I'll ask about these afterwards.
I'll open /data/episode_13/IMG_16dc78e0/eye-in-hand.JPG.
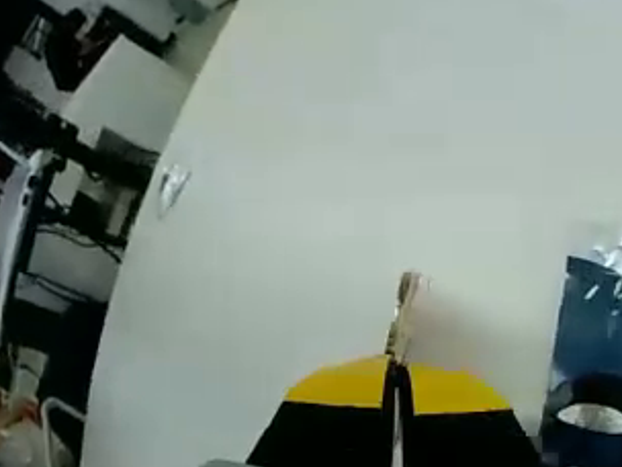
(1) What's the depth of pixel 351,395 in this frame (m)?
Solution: 0.093 m
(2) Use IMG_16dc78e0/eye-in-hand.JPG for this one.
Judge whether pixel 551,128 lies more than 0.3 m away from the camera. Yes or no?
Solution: no
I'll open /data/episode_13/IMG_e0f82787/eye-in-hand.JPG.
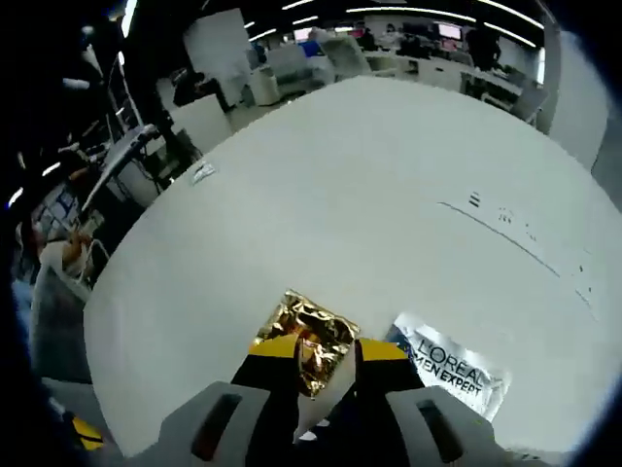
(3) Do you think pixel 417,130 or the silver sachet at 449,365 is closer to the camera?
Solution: the silver sachet at 449,365
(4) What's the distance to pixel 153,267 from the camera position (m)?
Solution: 0.208 m
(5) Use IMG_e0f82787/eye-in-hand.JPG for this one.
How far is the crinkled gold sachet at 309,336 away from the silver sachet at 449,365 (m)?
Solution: 0.104 m
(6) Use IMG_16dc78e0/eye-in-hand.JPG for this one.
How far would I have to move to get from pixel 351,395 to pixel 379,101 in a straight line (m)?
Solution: 0.189 m
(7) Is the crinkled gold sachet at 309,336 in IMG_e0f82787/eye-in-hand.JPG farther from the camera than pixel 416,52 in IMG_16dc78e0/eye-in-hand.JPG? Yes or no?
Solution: no
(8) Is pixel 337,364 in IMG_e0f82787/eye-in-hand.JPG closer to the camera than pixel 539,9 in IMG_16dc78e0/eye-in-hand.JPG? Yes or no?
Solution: yes
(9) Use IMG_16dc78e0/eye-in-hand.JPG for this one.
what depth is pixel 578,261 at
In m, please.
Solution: 0.127 m
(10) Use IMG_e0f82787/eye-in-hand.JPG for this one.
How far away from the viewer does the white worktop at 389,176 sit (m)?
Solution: 0.227 m
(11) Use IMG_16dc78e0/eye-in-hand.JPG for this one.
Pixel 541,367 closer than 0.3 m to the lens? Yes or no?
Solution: yes
